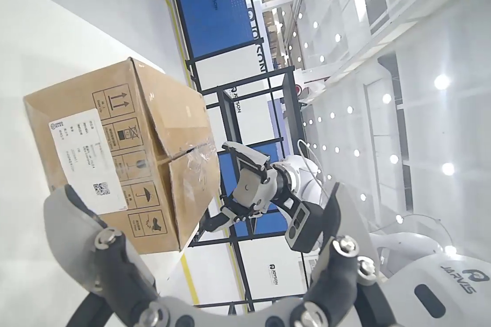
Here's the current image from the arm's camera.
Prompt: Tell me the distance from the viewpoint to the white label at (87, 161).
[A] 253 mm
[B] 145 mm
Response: A

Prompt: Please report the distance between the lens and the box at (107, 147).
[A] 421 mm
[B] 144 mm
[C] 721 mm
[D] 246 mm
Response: D

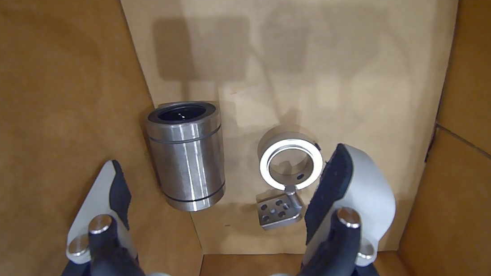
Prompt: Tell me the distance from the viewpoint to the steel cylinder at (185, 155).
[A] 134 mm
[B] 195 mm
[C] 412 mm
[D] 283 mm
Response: A

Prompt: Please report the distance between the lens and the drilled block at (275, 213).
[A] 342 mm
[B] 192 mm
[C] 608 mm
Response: B

